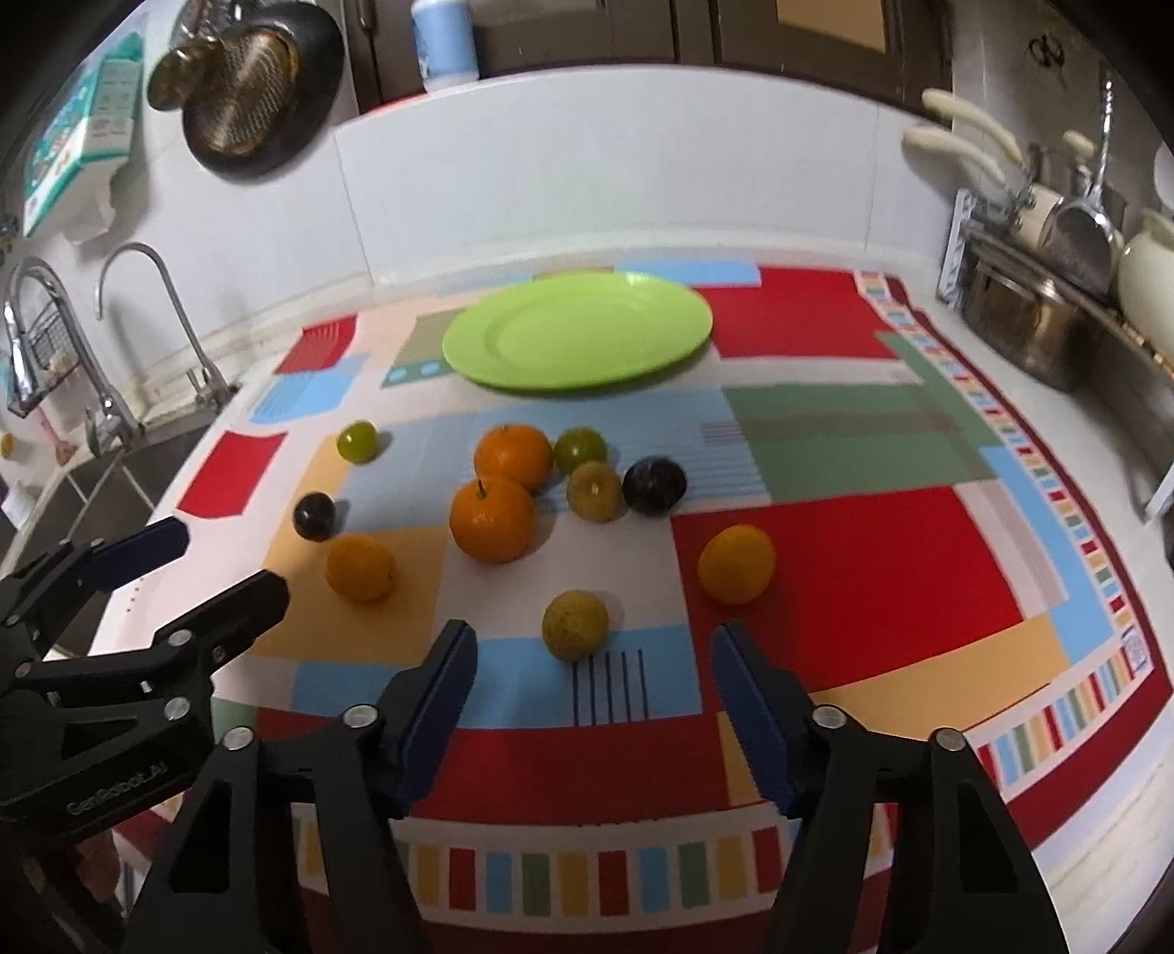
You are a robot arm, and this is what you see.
how wide the dark plum @ x=655, y=485 is? Reply in plain English. -> Best guess: 31 mm.
What is the true 3D distance from the yellow-green fruit @ x=574, y=623 to the dark plum @ x=655, y=485? Reply in plain English. -> The distance is about 76 mm.
Need depth of the dark plum @ x=655, y=485 from the camera. Reply in plain English. -> About 204 mm.
How far is the yellow-green fruit @ x=574, y=623 from where the picture was taken? Reply in plain English. -> Depth: 161 mm.
